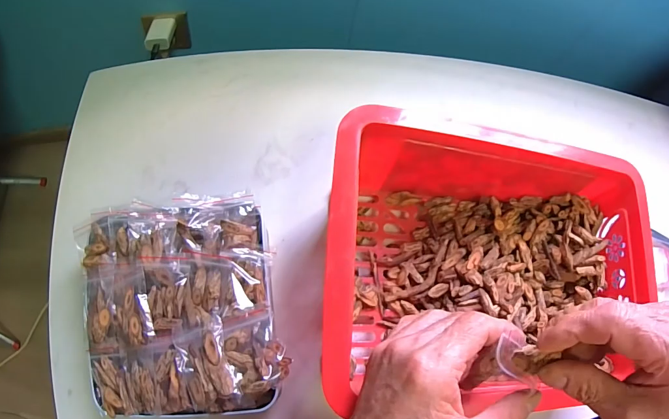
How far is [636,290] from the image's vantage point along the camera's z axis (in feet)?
0.917

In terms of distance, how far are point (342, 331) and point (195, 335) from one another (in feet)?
0.447

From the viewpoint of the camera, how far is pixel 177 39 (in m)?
0.609

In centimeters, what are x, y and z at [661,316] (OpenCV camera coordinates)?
(15.8, 5.0, 14.3)

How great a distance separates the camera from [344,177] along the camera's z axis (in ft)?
0.917

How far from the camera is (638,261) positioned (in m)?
0.286

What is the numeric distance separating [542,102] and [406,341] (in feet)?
1.428

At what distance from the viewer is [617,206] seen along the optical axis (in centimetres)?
32.1

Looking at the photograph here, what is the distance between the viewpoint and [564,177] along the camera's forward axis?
0.332 m

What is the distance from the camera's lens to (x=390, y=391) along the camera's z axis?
187mm

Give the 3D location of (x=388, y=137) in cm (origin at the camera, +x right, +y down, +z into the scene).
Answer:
(4.1, -5.6, 30.8)

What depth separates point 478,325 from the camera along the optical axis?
0.195m

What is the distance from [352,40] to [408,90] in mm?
222

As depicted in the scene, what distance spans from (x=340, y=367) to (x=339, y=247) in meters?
0.077

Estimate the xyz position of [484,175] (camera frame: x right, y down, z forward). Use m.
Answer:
(0.134, -0.033, 0.344)

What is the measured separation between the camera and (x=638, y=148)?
47.9 centimetres
